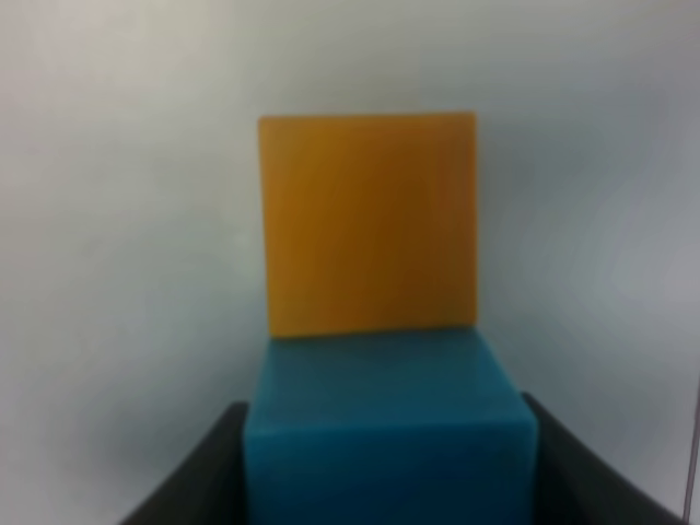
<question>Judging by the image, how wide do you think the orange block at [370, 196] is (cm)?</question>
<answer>About 4.3 centimetres</answer>
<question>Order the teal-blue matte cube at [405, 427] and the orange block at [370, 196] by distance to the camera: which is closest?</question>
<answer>The teal-blue matte cube</answer>
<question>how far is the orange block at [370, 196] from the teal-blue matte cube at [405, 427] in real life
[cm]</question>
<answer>About 5.0 centimetres</answer>
